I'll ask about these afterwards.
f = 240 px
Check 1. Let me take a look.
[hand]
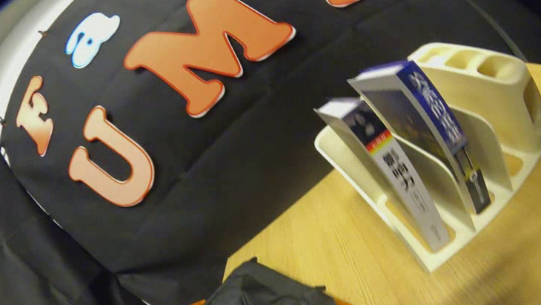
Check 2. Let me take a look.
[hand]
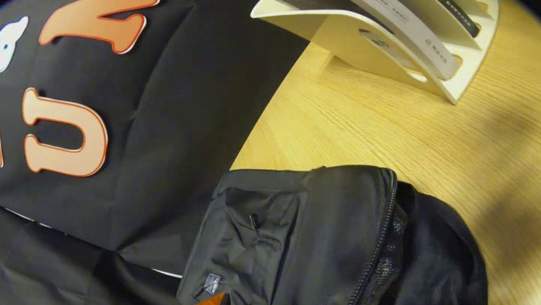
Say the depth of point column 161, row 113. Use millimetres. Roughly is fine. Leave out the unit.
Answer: 591
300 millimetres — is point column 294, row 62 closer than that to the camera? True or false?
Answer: false
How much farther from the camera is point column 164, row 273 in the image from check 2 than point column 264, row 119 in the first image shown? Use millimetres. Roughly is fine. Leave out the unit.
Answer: 188
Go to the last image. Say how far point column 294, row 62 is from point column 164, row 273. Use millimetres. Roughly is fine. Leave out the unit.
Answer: 1036
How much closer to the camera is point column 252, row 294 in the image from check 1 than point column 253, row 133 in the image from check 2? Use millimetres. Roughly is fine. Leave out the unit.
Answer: 296
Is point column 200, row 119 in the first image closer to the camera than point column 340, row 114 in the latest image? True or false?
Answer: false
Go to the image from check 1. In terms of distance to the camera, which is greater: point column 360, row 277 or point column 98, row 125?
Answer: point column 98, row 125
